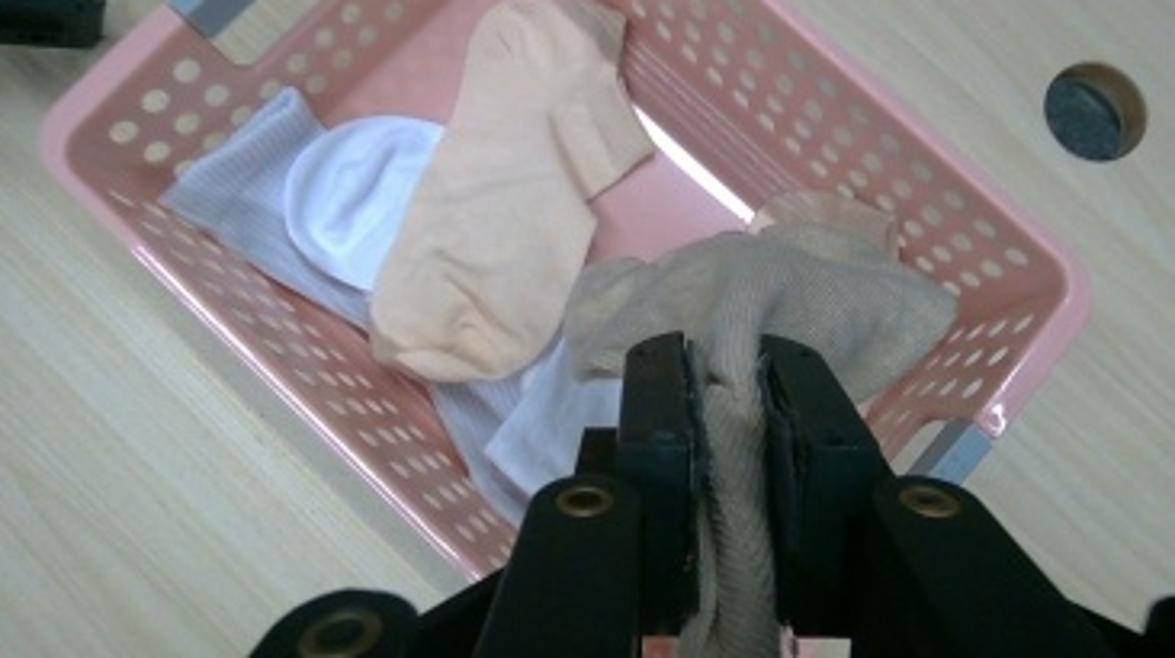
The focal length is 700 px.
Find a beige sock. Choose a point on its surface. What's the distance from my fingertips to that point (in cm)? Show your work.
Where the fingertips would meet: pixel (712, 390), depth ≈ 11.2 cm
Beige sock: pixel (547, 136), depth ≈ 30.7 cm
Ahead = object depth − fingertip depth = 30.7 − 11.2 = 19.5 cm
Right of the fingertips ≈ -5.7 cm
Down from the fingertips ≈ -10.0 cm
Straight-line distance = √(ahead² + right² + down²) = √(19.5² + (-5.7)² + (-10.0)²) = 22.6 cm
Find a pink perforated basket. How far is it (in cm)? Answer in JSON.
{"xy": [768, 104], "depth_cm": 28.8}
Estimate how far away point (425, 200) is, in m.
0.297
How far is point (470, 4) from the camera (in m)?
0.322
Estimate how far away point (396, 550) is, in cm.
29.5
